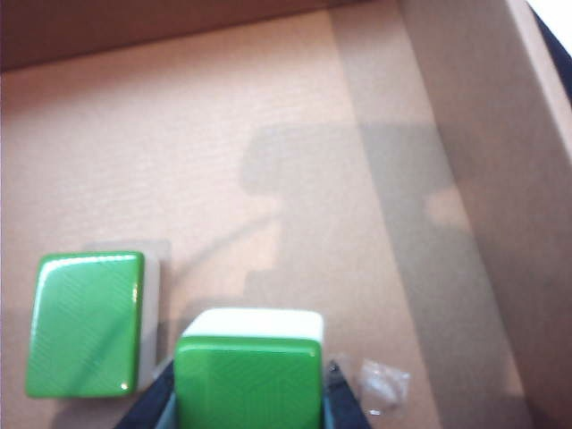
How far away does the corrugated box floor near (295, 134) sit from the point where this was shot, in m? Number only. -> 0.157
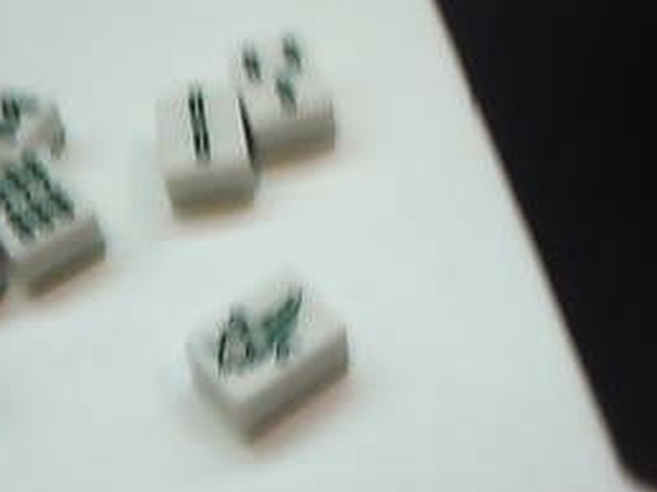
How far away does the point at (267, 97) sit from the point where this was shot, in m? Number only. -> 0.435
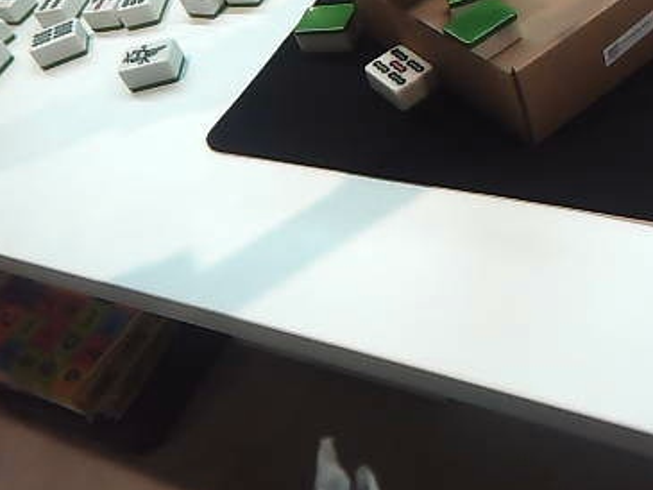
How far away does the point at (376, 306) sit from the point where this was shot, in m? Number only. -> 0.450
